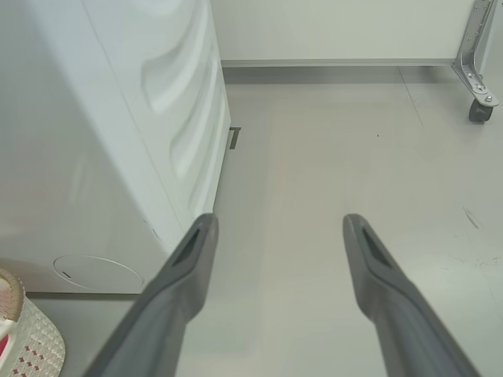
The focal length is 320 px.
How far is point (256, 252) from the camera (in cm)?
56.5
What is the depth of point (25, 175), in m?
0.296
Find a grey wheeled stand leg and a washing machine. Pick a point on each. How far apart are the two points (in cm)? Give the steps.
Grey wheeled stand leg: at (483, 105), depth ≈ 72.5 cm
Washing machine: at (40, 114), depth ≈ 24.6 cm
Gap across the image ≈ 71.3 cm
Depth gap = 72.5 − 24.6 = 47.9 cm
Total distance = √(gap across the image² + depth gap²) = √(71.3² + 47.9²) = 85.9 cm
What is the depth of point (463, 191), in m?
0.627
